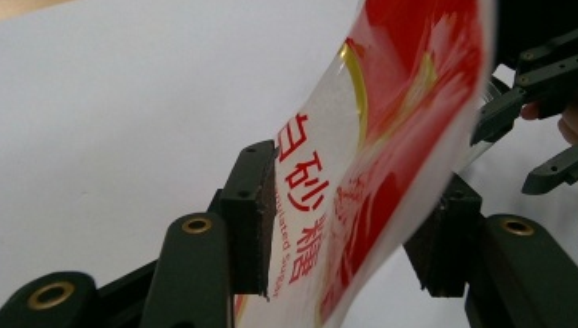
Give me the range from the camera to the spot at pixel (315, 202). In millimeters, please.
133 millimeters
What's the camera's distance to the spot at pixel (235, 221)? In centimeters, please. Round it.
8 centimeters
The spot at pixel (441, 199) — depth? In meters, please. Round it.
0.08 meters
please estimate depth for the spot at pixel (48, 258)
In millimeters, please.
188 millimeters
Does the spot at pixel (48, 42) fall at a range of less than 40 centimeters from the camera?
yes
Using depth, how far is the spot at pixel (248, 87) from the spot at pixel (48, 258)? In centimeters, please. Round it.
19 centimeters
